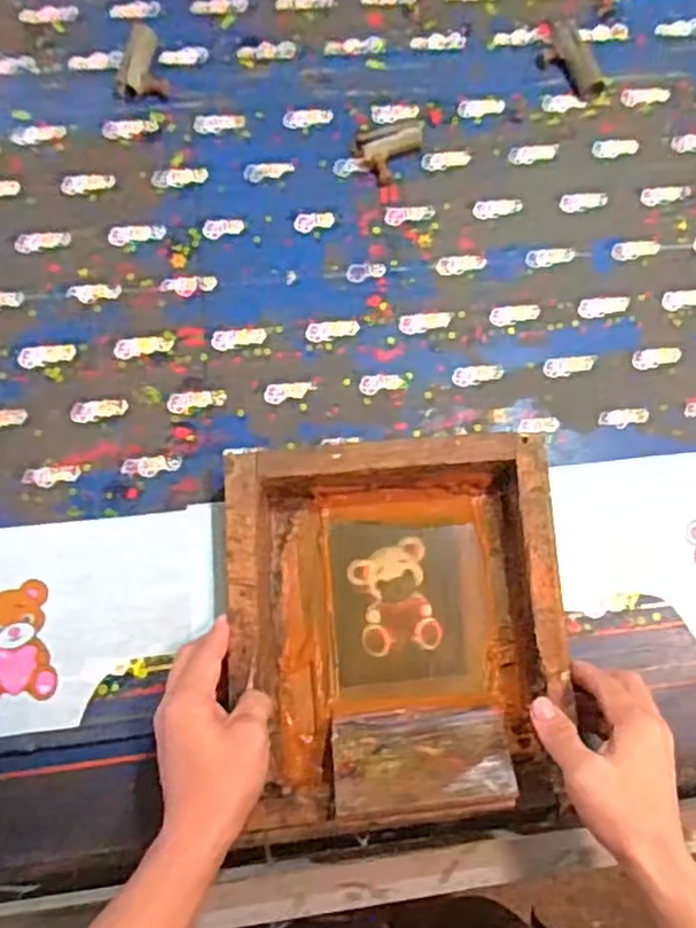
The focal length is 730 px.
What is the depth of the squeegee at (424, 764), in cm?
50.5
